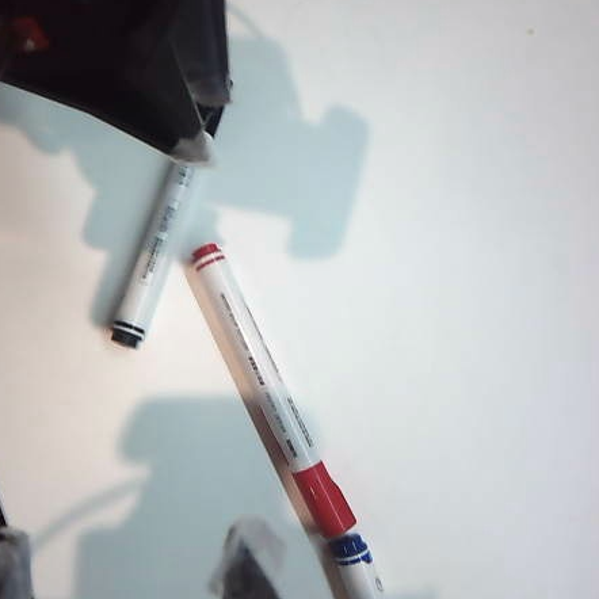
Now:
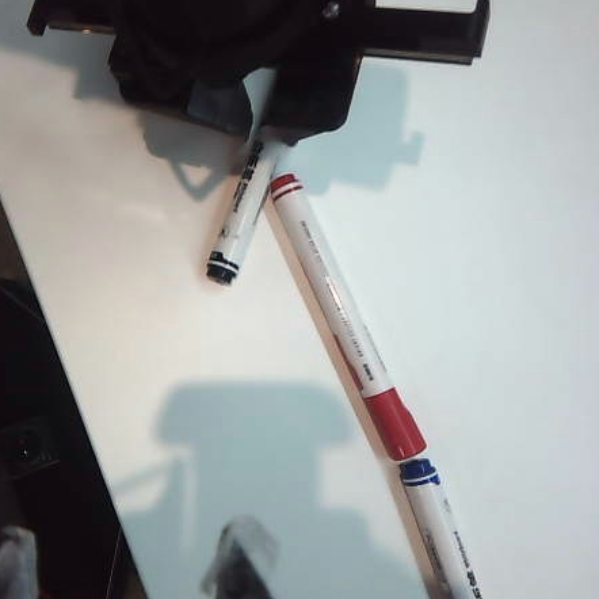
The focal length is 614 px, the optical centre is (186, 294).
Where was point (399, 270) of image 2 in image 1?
[323, 337]
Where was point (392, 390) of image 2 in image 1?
[320, 465]
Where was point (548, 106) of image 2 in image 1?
[463, 168]
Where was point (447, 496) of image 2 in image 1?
[379, 575]
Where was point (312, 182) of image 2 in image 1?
[234, 249]
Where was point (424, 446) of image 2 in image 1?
[354, 522]
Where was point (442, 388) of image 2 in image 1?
[370, 458]
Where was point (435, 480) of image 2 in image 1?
[367, 558]
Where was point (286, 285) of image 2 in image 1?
[211, 356]
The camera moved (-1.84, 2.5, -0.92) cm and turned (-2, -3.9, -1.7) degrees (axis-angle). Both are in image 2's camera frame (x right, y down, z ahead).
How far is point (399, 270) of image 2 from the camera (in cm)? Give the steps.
Match in image 1: (323, 337)
Lens distortion: small
Corrected for the turn = (323, 337) rotated by (2, 3.9, 1.7) degrees = (366, 321)
Shift in y = 321 − 270 = 51 px
Pixels from centre = 321 − 294 = 27 px
Depth = (focal length × move down − pixels from centre × move ahead) ÷ shift = (614 × 2.5 − 27 × (-0.92)) ÷ 51 = (1535 − (-24.84)) ÷ 51 = 1559.84 ÷ 51 = 30.6 cm
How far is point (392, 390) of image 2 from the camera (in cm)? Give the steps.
Match in image 1: (320, 465)
Lens distortion: small
Corrected for the turn = (320, 465) rotated by (2, 3.9, 1.7) degrees = (358, 449)
Shift in y = 449 − 390 = 59 px
Pixels from centre = 449 − 294 = 155 px
Depth = (focal length × move down − pixels from centre × move ahead) ÷ shift = (614 × 2.5 − 155 × (-0.92)) ÷ 59 = (1535 − (-142.6)) ÷ 59 = 1677.6 ÷ 59 = 28.4 cm
